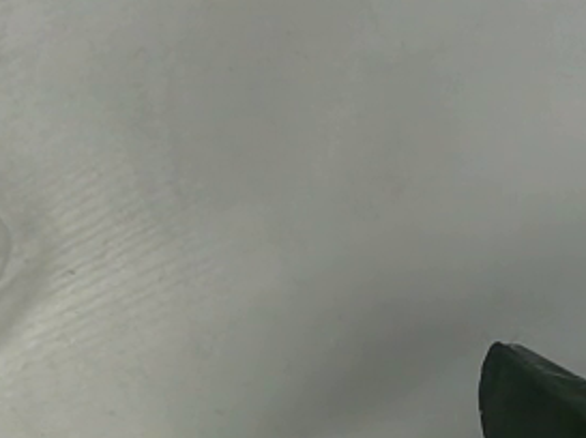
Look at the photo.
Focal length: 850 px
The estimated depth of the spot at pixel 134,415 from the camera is 11.4 in.
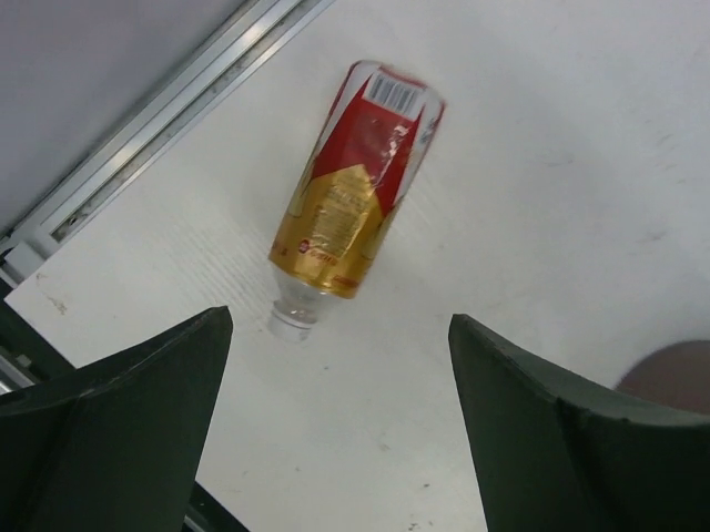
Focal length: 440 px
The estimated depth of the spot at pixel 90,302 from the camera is 12.9 in.
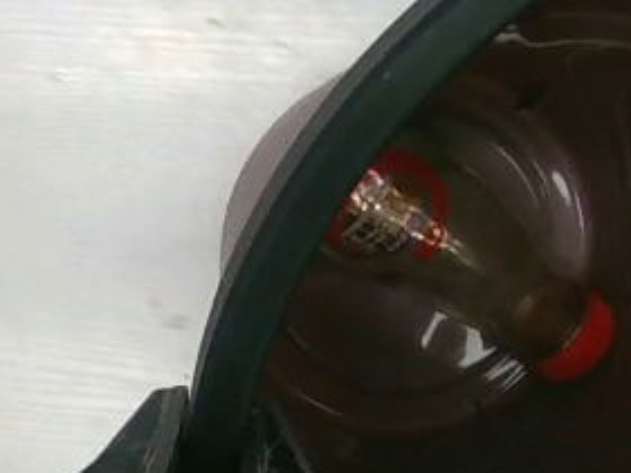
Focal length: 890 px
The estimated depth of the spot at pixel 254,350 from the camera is 4.5 in.
